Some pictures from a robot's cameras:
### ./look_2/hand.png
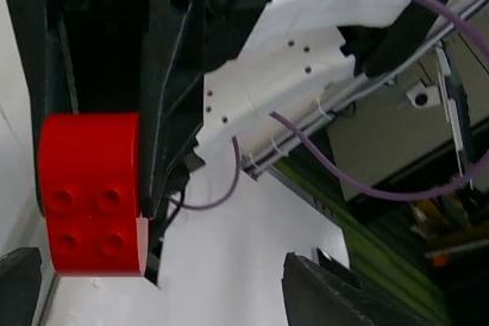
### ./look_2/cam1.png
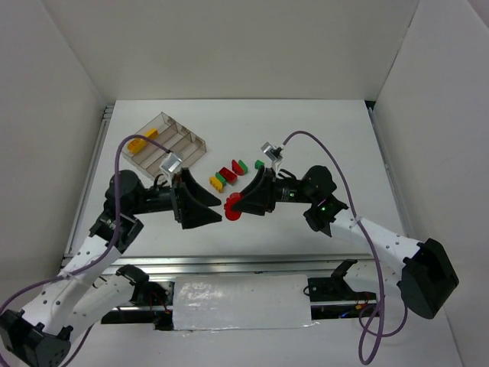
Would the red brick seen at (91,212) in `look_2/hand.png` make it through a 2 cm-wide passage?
nope

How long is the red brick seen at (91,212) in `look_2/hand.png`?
5.6 cm

